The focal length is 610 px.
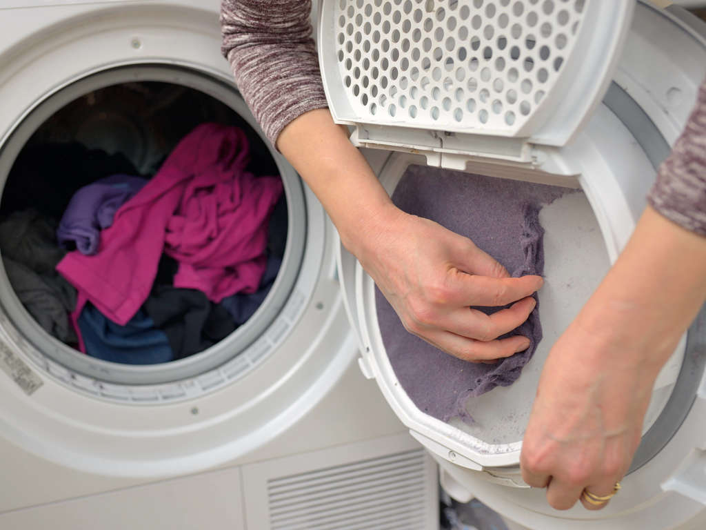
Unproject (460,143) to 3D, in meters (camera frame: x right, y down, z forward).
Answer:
(0.09, -0.11, 0.53)

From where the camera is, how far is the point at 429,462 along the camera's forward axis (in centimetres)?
105

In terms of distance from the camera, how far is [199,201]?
1.07 metres

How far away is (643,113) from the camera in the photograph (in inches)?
19.6

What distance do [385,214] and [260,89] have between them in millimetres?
204

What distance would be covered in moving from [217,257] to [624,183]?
29.0 inches

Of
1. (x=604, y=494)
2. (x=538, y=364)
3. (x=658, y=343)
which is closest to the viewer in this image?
(x=658, y=343)

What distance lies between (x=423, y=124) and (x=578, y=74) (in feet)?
0.46

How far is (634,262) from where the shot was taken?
368 mm

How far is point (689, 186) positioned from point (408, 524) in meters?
0.88

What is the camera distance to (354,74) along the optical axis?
0.62 m

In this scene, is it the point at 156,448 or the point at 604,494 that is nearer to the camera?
the point at 604,494

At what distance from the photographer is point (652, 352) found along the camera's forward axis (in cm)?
38

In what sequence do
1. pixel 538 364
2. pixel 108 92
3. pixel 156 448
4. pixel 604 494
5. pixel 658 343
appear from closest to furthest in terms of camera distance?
1. pixel 658 343
2. pixel 604 494
3. pixel 538 364
4. pixel 156 448
5. pixel 108 92

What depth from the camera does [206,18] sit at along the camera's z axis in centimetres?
79

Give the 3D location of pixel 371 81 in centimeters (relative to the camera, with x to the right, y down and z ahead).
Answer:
(2, -18, 59)

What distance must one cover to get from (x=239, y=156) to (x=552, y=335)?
708 millimetres

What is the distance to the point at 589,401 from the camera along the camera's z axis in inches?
15.6

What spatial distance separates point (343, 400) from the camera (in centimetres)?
96

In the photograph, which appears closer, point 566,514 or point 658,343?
point 658,343

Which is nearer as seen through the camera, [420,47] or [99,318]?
[420,47]

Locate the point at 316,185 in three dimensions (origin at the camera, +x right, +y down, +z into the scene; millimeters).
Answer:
(-39, -84, 642)

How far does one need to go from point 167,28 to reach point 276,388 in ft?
1.75
